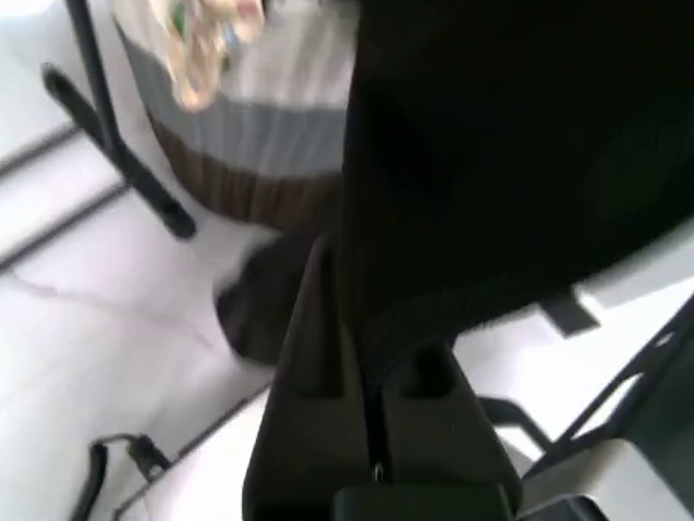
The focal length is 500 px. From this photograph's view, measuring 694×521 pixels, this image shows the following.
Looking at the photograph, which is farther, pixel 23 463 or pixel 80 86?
pixel 80 86

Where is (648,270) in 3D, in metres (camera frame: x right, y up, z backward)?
(0.448, -0.015, -0.772)

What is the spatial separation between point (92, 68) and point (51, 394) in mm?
456

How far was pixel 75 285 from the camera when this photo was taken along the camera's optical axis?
73.6 centimetres

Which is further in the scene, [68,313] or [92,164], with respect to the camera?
[92,164]

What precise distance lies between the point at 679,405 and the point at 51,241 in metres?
0.809

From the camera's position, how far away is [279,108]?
1.893 feet

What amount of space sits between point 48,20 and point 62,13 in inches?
1.28

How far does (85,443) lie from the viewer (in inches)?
25.98

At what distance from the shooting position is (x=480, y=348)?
893mm

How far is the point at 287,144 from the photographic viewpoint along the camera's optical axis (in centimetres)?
64.2

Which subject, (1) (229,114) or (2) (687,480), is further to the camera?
(1) (229,114)

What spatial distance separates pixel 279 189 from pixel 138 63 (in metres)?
0.254

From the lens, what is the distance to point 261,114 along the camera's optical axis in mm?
586

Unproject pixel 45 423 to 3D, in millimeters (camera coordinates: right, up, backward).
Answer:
(-418, -227, -654)

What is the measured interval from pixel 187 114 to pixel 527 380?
0.705m

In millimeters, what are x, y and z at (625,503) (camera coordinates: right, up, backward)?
(169, -148, -315)

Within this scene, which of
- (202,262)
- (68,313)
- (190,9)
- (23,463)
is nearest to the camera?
(190,9)

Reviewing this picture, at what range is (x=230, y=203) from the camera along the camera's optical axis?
0.782 metres

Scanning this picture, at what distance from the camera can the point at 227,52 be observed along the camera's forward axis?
457 millimetres

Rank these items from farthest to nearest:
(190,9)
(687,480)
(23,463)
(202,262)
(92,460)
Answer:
1. (202,262)
2. (23,463)
3. (92,460)
4. (190,9)
5. (687,480)

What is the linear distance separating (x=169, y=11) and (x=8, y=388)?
0.561 meters

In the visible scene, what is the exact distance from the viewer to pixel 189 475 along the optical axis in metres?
0.459
